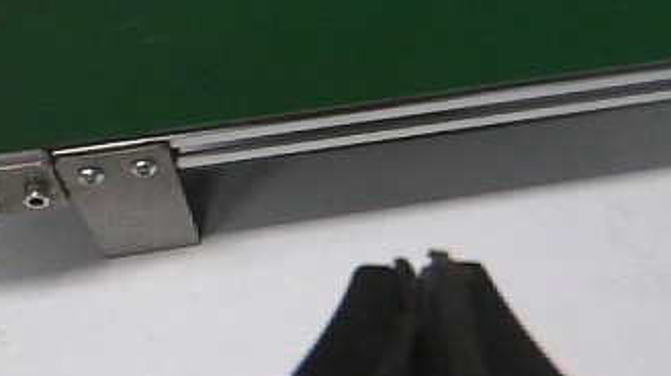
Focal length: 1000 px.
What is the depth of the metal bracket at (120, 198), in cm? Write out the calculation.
True size: about 3.4 cm
Edges: (74, 205), (183, 189)
Apparent size = sqrt((183 - 74)^2 + (205 - 189)^2) = 110 px
Distance = focal length * true size / apparent size = 1000 * 3.4 / 110 = 30.9 cm
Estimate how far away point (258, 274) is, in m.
0.355
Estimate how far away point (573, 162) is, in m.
0.383
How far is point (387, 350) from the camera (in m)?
0.095
